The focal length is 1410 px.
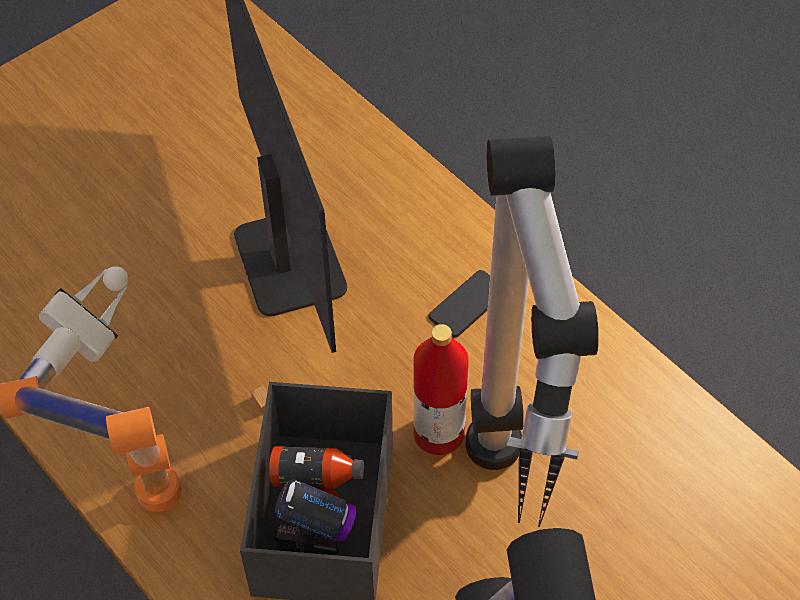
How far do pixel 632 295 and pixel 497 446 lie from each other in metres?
1.238

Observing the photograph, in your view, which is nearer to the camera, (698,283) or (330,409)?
(330,409)

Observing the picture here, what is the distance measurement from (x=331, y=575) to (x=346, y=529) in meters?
0.076

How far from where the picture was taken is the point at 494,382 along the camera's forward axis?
2197 millimetres

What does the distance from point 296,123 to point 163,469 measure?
87.3cm

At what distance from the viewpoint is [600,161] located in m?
3.751

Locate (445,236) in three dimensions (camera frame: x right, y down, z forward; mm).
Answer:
(86, -120, 2679)

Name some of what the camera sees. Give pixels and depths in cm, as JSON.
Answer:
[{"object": "jar", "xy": [315, 510], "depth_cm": 214.3}, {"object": "bottle", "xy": [439, 392], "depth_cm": 224.2}]

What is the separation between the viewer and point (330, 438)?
95.32 inches

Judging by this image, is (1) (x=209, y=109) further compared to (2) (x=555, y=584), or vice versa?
(1) (x=209, y=109)

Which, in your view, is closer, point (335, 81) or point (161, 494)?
point (161, 494)

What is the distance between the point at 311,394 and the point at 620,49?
2.037 meters

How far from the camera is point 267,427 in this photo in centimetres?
227.5

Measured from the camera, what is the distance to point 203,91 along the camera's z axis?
114.13 inches

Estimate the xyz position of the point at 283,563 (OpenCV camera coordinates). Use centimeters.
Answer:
(-17.7, 40.0, 214.8)

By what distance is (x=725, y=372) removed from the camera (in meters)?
3.370

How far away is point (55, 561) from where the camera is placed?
3.105 meters

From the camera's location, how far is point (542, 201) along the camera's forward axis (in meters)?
1.796
